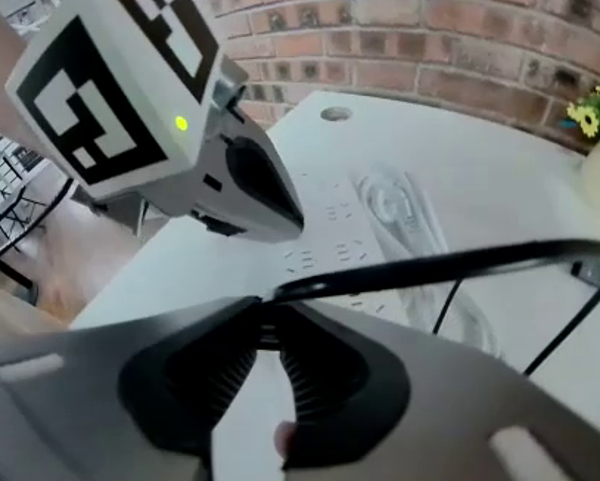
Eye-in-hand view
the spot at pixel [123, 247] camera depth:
1222 millimetres
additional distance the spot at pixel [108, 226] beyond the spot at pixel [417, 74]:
1025 millimetres
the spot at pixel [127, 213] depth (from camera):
90 millimetres
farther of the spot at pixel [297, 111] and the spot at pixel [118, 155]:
the spot at pixel [297, 111]
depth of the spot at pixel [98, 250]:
1226 millimetres
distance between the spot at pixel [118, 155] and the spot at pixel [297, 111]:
396 millimetres
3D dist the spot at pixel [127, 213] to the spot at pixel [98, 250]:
1742 millimetres
